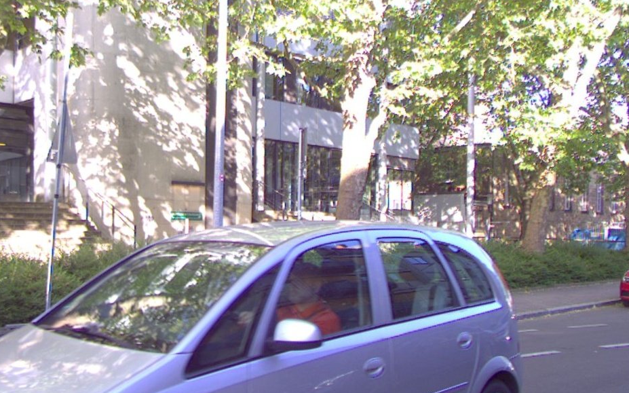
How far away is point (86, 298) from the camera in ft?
12.9

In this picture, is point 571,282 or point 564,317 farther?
point 571,282

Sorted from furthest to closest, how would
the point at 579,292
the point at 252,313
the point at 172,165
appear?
the point at 172,165, the point at 579,292, the point at 252,313

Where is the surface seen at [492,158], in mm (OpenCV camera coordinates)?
(11068, -2268, 45663)

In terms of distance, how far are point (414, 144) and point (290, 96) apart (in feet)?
32.5

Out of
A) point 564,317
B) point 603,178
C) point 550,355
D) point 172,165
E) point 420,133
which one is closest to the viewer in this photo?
point 550,355

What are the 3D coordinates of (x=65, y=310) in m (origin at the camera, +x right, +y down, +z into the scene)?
(-1.51, 0.66, 3.88)

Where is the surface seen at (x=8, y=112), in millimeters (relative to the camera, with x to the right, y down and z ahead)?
(-12276, -3317, 25673)

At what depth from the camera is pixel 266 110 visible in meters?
29.9

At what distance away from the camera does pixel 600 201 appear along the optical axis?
65.8 metres

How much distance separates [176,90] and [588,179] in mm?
40503

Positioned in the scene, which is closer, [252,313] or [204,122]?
[252,313]

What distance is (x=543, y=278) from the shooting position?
1969 cm

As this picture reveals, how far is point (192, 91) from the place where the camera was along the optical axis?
20570mm

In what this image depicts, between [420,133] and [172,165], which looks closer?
[172,165]

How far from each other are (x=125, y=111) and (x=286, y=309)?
52.0ft

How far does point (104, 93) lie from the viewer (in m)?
18.5

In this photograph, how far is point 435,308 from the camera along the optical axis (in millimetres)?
4450

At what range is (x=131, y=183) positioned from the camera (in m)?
18.8

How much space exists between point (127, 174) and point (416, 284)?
50.0 feet

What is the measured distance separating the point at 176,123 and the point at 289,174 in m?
13.2

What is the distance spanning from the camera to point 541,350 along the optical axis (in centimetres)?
954

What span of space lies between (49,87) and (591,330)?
46.6 feet
